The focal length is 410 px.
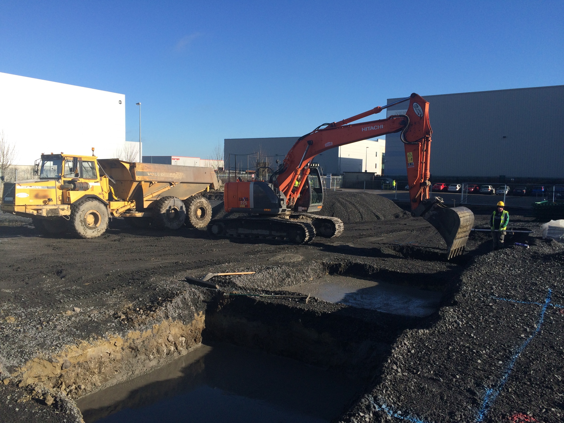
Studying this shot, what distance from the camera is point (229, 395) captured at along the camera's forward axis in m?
5.82

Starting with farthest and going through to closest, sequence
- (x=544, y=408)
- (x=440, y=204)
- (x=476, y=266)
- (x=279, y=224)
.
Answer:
(x=279, y=224) > (x=440, y=204) > (x=476, y=266) > (x=544, y=408)

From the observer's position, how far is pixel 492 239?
1193cm

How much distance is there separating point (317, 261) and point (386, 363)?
5.95 meters

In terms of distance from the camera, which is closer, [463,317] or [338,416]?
[338,416]

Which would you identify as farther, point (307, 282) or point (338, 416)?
point (307, 282)

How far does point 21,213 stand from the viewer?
41.6 feet

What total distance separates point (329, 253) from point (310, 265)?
1734 mm

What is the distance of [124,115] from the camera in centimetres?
4122

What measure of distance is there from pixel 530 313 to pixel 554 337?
0.93 meters

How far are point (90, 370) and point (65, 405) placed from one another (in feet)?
4.90

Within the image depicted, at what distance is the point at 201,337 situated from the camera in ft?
24.3

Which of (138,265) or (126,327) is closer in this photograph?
(126,327)

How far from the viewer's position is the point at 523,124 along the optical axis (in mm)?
43469

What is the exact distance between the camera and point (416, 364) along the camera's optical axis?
4582 millimetres

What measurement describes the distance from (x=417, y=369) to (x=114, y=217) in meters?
14.5

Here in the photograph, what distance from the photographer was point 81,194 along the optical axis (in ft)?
44.0

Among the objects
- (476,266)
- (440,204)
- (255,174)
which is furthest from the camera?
(255,174)

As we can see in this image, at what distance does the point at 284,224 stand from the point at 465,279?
6355mm

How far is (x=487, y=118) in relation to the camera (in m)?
45.0

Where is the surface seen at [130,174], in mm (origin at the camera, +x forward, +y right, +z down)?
(14664, -5403, -1328)

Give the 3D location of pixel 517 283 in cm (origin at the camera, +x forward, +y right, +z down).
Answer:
(776, 444, 136)

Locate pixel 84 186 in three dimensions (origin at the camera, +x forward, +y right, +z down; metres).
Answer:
(13.38, -6.44, -0.81)
